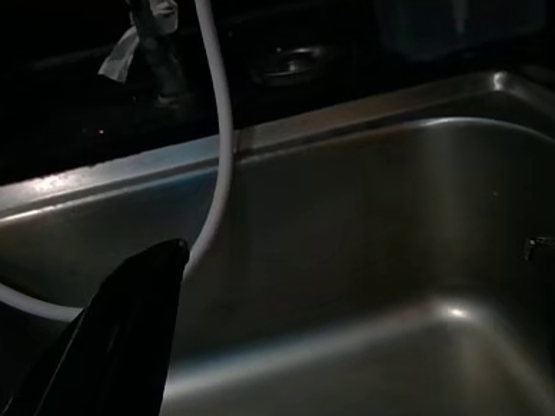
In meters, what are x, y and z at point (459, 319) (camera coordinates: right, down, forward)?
(0.156, 0.096, 0.498)

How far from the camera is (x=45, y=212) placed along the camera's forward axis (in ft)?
1.50

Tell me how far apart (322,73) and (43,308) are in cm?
28.4

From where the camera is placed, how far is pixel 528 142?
396 mm

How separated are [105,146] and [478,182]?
0.974 ft

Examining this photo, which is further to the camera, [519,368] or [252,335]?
[252,335]

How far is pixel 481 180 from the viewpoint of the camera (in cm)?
44.4

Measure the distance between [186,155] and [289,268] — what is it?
0.13 m

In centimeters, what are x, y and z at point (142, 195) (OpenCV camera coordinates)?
(-10.6, -1.1, 45.9)

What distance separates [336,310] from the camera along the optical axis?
20.61 inches

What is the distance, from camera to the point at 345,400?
1.605 feet

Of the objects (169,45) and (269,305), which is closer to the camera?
(169,45)

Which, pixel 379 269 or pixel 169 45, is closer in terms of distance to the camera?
pixel 169 45

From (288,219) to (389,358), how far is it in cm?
15.4

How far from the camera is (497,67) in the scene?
0.46m

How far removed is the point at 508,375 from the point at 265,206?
0.23m

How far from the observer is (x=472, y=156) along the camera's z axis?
44.1 cm

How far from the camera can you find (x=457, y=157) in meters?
0.45

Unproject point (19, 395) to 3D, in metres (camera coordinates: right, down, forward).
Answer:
(-0.030, 0.022, 0.070)

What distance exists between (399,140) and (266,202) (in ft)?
0.38

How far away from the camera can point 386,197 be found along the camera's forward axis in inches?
18.70
